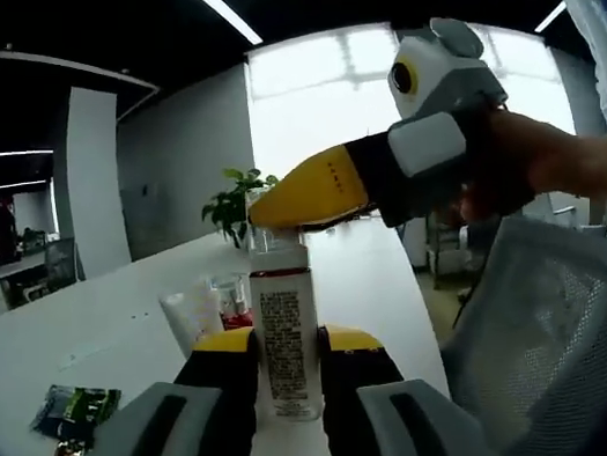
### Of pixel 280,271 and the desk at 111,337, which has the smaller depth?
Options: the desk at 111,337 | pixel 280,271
pixel 280,271

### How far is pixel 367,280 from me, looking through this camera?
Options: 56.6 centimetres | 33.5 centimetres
56.6 centimetres

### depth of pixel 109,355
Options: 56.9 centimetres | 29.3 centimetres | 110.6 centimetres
29.3 centimetres

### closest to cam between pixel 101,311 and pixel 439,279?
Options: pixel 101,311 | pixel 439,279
pixel 101,311

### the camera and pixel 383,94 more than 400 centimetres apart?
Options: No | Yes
No

